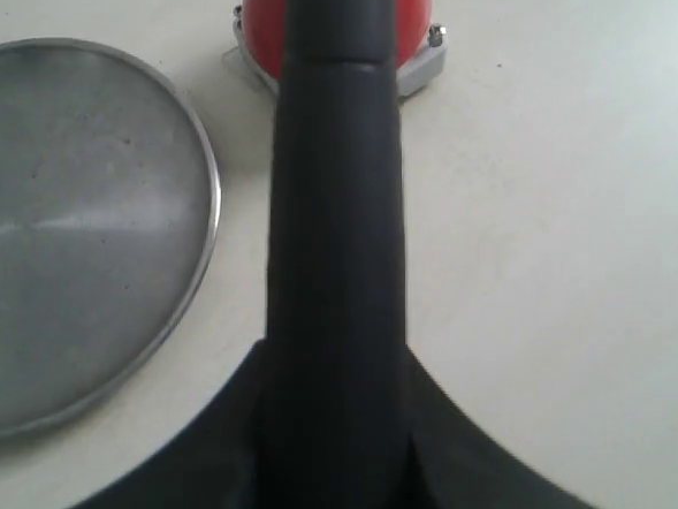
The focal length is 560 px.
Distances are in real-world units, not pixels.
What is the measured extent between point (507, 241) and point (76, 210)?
21.3 cm

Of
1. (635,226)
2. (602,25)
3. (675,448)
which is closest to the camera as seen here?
(675,448)

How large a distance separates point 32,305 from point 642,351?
0.28m

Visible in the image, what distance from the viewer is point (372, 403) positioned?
0.07 meters

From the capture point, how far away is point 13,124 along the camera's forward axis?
0.30 meters

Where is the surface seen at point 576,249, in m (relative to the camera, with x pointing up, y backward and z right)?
(0.003, -0.270, 0.111)

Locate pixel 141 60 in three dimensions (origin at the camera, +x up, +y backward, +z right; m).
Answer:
(0.102, -0.294, -0.104)

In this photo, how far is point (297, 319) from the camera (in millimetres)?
73

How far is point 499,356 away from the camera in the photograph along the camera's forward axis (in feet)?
0.84

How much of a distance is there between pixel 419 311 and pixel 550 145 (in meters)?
0.11

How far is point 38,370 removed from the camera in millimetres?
259

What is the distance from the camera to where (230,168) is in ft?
0.95

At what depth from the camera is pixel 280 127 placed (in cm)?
7.8

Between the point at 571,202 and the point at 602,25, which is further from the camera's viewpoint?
the point at 602,25

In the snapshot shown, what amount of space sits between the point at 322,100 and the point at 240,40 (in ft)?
0.80

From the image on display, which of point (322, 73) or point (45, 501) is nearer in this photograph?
point (322, 73)

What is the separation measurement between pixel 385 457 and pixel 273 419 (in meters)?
0.01

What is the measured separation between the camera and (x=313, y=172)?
0.07 m

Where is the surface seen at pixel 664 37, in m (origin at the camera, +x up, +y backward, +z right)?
(0.115, -0.302, 0.173)

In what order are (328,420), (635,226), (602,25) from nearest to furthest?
1. (328,420)
2. (635,226)
3. (602,25)

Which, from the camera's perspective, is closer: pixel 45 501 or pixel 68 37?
pixel 45 501

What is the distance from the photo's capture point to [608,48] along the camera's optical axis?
11.87 inches
